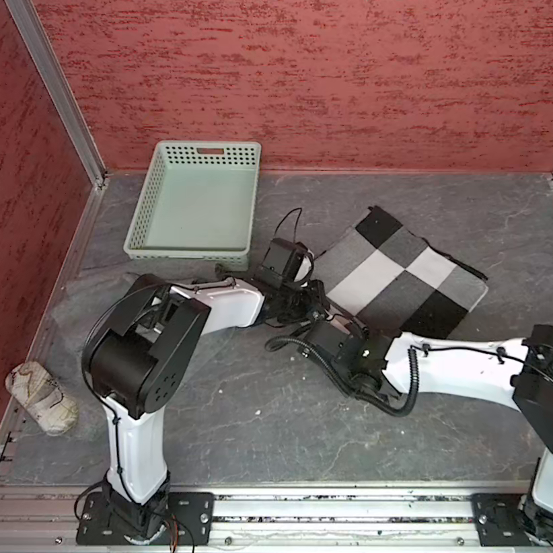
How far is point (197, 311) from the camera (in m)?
0.530
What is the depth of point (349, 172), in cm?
126.3
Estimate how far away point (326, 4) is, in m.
0.919
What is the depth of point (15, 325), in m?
0.936
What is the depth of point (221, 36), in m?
0.969
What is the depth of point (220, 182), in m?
1.219
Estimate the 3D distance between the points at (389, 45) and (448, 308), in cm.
54.9
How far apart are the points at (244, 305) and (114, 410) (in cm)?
21.0
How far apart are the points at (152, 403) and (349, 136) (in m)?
0.818
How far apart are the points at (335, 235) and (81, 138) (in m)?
0.647
